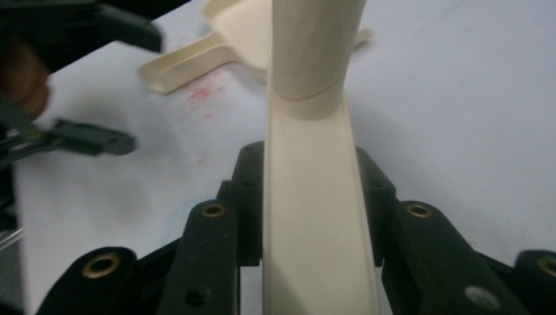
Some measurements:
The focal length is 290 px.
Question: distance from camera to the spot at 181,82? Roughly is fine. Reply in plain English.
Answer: 259mm, roughly.

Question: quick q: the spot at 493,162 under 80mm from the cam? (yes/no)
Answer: No

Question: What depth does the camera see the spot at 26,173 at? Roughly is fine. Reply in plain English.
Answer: Roughly 238mm from the viewpoint.

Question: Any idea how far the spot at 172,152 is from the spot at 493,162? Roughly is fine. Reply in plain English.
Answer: Somewhere around 209mm.

